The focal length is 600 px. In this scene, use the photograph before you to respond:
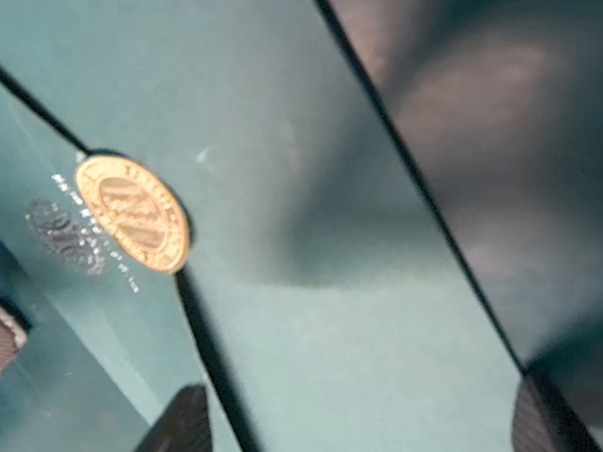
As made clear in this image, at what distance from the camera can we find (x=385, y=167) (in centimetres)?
8.1

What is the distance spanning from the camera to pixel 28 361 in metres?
0.21

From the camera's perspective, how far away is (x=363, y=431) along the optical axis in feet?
0.43

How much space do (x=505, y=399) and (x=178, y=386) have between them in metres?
0.08

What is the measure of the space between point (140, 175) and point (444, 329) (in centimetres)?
5.7

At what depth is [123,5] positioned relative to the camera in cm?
8.4

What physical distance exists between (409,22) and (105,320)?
115mm

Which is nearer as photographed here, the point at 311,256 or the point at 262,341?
the point at 311,256

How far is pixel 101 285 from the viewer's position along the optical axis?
0.14 metres

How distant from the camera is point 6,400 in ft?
0.81

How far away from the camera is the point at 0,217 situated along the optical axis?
14.7cm

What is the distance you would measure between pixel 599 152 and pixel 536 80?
0.01 m

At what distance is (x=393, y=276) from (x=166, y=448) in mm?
38

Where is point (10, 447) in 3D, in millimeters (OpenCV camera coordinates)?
(-120, 81, 287)

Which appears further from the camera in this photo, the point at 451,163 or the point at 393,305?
the point at 393,305

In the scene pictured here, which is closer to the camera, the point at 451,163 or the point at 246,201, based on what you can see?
the point at 451,163

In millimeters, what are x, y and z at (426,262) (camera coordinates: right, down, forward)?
(19, 4, 90)

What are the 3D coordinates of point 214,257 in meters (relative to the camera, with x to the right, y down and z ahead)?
(-0.015, 0.004, 0.116)

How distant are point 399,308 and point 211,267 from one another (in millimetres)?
38

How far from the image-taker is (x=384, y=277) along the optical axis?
0.318ft

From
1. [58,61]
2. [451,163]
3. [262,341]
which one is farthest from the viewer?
[262,341]

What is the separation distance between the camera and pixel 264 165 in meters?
0.09

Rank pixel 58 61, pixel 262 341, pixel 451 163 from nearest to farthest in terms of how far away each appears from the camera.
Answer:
pixel 451 163 → pixel 58 61 → pixel 262 341
